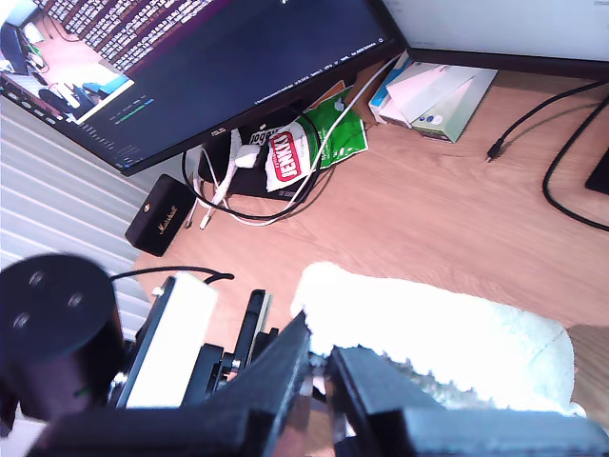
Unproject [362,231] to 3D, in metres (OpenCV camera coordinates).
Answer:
(0.065, 0.001, 0.552)

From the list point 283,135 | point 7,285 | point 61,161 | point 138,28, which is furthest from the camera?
point 61,161

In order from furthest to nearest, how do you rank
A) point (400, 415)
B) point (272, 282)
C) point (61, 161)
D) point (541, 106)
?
point (61, 161), point (272, 282), point (541, 106), point (400, 415)

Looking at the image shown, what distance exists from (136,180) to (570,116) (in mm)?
820

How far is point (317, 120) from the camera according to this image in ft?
2.241

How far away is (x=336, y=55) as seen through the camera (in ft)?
1.598

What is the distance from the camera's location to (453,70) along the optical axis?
1.591ft

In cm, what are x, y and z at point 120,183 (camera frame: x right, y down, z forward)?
(-40.7, -10.2, 92.3)

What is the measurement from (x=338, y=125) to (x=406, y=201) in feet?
0.631

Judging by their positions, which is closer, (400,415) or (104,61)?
(400,415)

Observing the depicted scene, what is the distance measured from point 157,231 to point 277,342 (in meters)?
0.833

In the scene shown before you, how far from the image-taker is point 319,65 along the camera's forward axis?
1.654 feet

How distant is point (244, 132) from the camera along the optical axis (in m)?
0.824

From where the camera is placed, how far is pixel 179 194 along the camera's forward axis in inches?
34.68

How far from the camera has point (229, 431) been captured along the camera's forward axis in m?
0.053

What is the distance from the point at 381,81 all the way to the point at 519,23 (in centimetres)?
31.0

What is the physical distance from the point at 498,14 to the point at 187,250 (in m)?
0.675

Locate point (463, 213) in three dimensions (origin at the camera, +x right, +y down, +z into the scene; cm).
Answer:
(16.4, -1.8, 46.3)

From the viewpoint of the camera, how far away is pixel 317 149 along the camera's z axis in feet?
2.145

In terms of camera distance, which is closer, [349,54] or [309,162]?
[349,54]

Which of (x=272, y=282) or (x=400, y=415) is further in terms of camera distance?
(x=272, y=282)

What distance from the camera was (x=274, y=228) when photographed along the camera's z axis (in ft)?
2.239

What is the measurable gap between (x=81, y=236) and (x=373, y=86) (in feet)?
2.187
